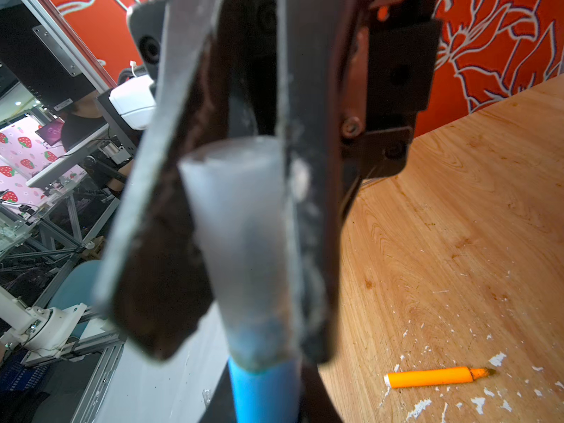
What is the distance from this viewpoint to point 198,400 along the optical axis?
1.419 ft

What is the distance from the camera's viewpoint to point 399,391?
0.329 meters

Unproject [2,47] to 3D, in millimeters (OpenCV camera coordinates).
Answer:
(-658, -360, 509)

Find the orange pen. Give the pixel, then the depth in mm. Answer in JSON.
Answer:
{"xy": [433, 378], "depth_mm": 316}

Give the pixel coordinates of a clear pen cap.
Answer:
(243, 238)

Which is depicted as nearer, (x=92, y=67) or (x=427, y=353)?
(x=427, y=353)

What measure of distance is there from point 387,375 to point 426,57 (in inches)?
15.07

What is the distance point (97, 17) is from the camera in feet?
1.603

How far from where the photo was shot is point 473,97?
0.642 metres

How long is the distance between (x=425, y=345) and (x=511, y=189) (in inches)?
12.24

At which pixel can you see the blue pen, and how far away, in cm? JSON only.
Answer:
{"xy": [264, 388], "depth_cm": 5.4}

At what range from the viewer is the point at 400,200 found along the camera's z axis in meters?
0.534

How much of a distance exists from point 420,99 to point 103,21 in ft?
2.304

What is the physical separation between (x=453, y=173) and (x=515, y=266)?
8.47 inches

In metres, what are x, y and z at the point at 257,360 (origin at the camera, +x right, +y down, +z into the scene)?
(-0.005, 0.026, 0.045)

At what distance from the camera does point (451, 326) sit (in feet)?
1.155

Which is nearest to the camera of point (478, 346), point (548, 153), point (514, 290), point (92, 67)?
point (478, 346)

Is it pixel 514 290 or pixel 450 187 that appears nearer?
pixel 514 290

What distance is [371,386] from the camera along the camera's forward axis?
1.129ft

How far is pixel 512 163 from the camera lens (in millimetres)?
477
